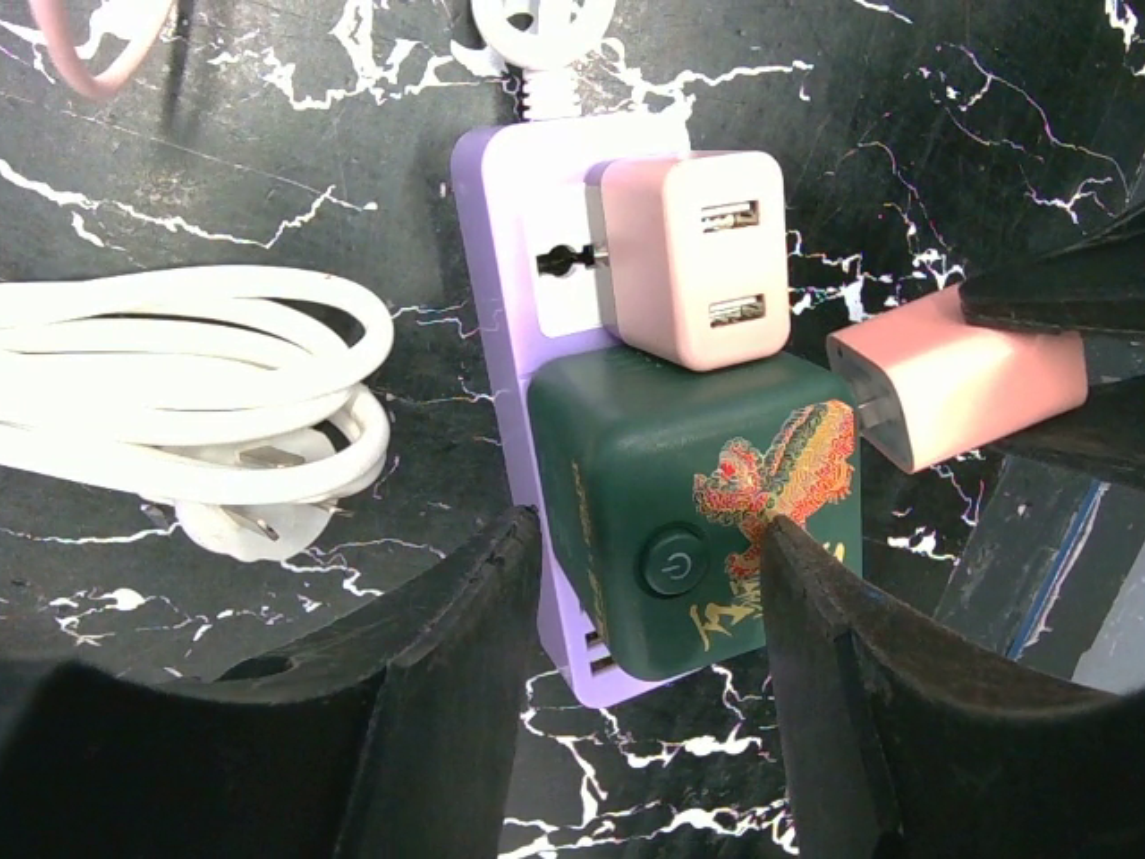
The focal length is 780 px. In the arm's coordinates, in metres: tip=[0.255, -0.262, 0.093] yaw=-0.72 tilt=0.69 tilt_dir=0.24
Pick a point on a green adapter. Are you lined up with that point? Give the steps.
Green adapter: at (689, 455)
Spot straight below the gripper: (644, 528)
Gap right in the picture ≈ 0.005 m
Gap up in the picture ≈ 0.017 m
Picture right, in the arm's axes = (cos(yaw), sin(yaw)) = (cos(-0.72), sin(-0.72)) = (0.752, -0.659)
Picture up, in the arm's axes = (-sin(yaw), cos(yaw)) = (0.659, 0.752)
Move = gap right × picture right + gap up × picture up = 0.005 × (0.752, -0.659) + 0.017 × (0.659, 0.752) = (0.015, 0.009) m
Target = tip + move = (0.255, -0.262) + (0.015, 0.009) = (0.270, -0.253) m
Length of the move = √(0.015² + 0.009²) = 0.017 m
Lined up (within 0.02 m)? 0.017 < 0.02, so yes
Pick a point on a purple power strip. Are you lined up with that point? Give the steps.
Purple power strip: at (521, 165)
Spot straight below the gripper: (644, 528)
Gap right in the picture ≈ -0.006 m
Gap up in the picture ≈ 0.066 m
Picture right, in the arm's axes = (cos(yaw), sin(yaw)) = (cos(-0.72), sin(-0.72)) = (0.752, -0.659)
Picture up, in the arm's axes = (-sin(yaw), cos(yaw)) = (0.659, 0.752)
Move = gap right × picture right + gap up × picture up = -0.006 × (0.752, -0.659) + 0.066 × (0.659, 0.752) = (0.039, 0.054) m
Target = tip + move = (0.255, -0.262) + (0.039, 0.054) = (0.294, -0.208) m
Length of the move = √(0.039² + 0.054²) = 0.067 m
Lined up (within 0.02 m)? 0.067 ≥ 0.02, so no
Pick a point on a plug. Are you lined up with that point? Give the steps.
Plug: at (689, 213)
Spot straight below the gripper: (644, 528)
Gap right in the picture ≈ 0.012 m
Gap up in the picture ≈ 0.057 m
Picture right, in the arm's axes = (cos(yaw), sin(yaw)) = (cos(-0.72), sin(-0.72)) = (0.752, -0.659)
Picture up, in the arm's axes = (-sin(yaw), cos(yaw)) = (0.659, 0.752)
Move = gap right × picture right + gap up × picture up = 0.012 × (0.752, -0.659) + 0.057 × (0.659, 0.752) = (0.047, 0.035) m
Target = tip + move = (0.255, -0.262) + (0.047, 0.035) = (0.302, -0.227) m
Length of the move = √(0.047² + 0.035²) = 0.059 m
Lined up (within 0.02 m)? 0.059 ≥ 0.02, so no
